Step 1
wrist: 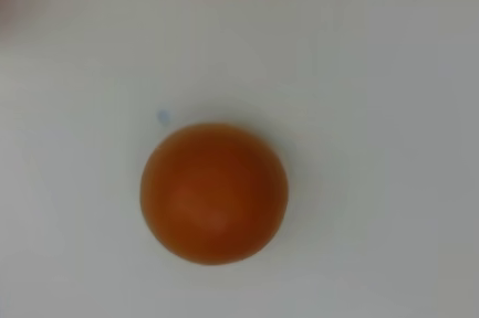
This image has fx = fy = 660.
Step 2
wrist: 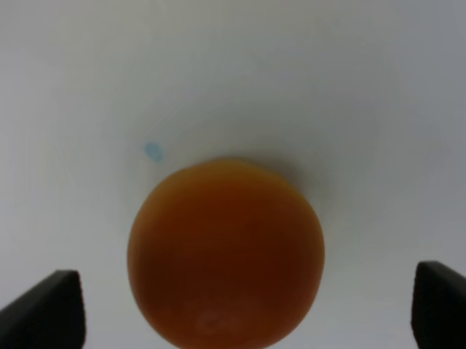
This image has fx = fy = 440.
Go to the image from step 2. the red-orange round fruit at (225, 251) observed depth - 0.13m.
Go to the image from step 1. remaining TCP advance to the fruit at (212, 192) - 0.15m.
